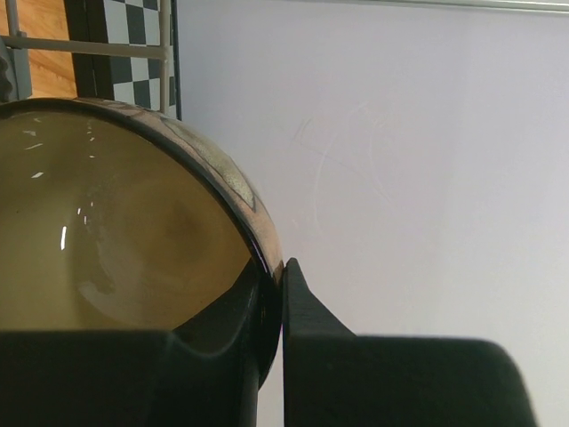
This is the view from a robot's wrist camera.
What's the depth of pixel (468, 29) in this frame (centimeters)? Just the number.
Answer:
49.9
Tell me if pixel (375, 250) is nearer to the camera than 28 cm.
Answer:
no
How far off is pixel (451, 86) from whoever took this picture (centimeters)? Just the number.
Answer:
51.2
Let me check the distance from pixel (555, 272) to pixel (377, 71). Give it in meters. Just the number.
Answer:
0.372
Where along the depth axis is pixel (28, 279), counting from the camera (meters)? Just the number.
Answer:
0.163
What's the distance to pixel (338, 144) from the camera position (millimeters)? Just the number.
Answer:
542
